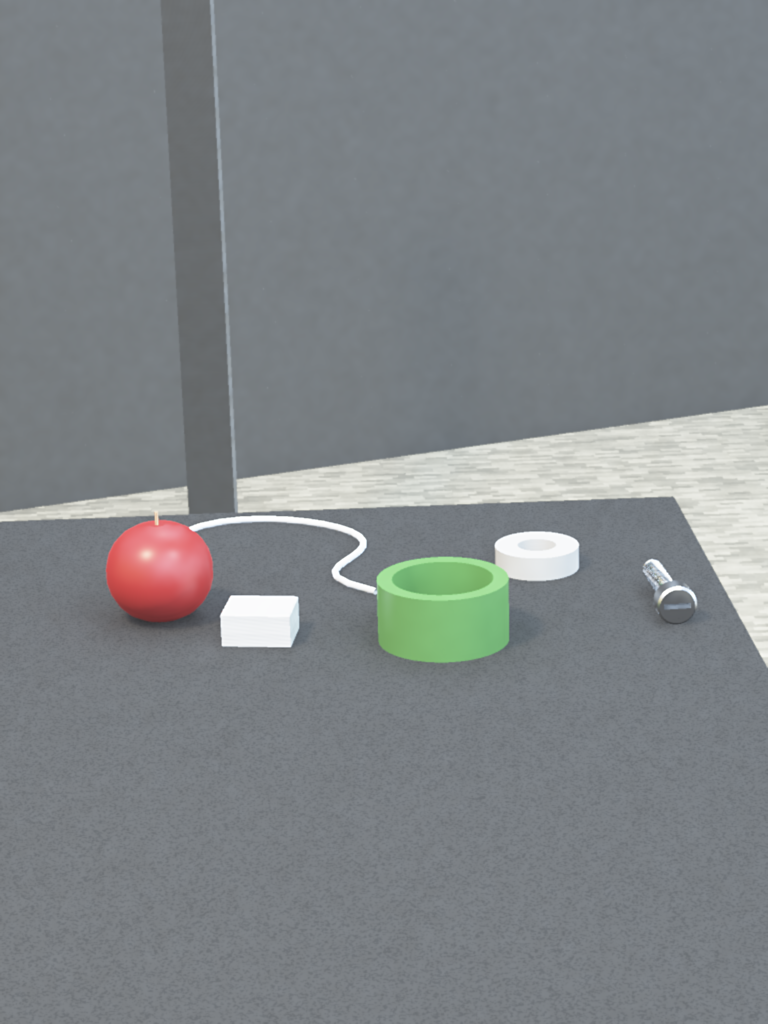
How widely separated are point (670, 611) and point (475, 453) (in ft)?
10.125

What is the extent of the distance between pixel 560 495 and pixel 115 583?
282.0cm

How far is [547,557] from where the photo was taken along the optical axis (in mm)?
1832

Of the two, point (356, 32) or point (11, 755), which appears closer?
point (11, 755)

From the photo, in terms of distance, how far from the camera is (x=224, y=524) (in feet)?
6.565

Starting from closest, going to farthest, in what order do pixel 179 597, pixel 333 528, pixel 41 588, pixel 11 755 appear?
pixel 11 755 → pixel 179 597 → pixel 41 588 → pixel 333 528

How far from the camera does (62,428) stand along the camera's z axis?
14.762ft

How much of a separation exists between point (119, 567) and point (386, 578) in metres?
0.205

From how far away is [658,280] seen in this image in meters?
4.919

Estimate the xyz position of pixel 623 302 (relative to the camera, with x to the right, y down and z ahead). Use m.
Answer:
(0.513, -0.449, 4.901)

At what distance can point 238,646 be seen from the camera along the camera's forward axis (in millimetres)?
1711

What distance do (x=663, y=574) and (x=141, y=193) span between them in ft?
9.266

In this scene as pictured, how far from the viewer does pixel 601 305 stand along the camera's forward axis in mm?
4883

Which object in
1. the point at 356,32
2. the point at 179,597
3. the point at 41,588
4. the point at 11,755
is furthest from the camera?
the point at 356,32

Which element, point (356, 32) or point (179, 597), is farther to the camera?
point (356, 32)

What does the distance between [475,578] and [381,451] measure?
3052 millimetres

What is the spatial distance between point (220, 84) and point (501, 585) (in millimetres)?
2915

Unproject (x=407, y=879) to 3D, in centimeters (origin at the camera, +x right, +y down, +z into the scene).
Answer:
(1.4, 21.5, 133.9)

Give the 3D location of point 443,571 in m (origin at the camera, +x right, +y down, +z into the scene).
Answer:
(0.045, 0.045, 1.741)

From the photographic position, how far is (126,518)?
202.5 centimetres

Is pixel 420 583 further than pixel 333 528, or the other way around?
pixel 333 528

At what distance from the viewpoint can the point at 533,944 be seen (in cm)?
125.9

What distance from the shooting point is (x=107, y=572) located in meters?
1.753
